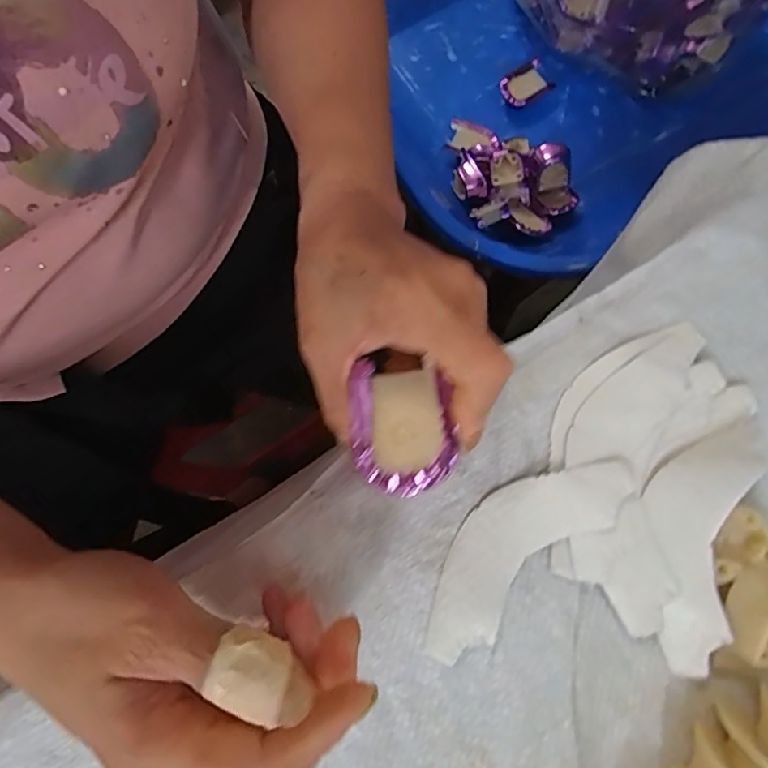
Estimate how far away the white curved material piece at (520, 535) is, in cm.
23.4
